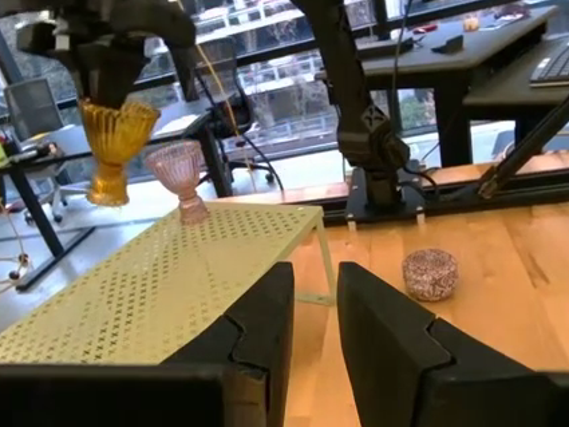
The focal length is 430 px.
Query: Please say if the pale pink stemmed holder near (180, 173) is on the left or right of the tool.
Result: left
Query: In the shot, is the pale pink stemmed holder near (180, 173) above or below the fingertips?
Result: above
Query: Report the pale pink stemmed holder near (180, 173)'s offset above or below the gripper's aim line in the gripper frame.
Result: 82 millimeters down
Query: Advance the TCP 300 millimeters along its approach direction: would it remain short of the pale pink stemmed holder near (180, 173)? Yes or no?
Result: yes
